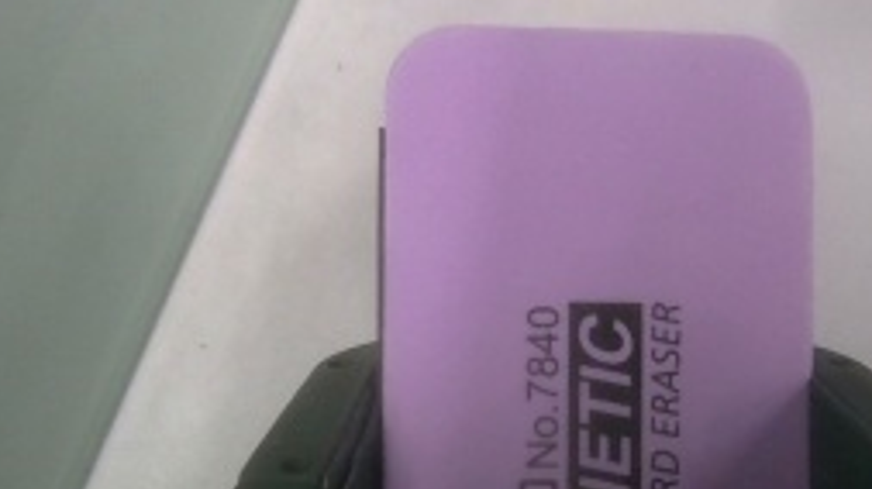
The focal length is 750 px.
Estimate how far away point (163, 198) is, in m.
0.125
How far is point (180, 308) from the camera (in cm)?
12.9
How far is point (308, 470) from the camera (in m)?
0.070
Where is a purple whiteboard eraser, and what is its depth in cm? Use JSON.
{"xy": [597, 163], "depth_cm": 8.4}
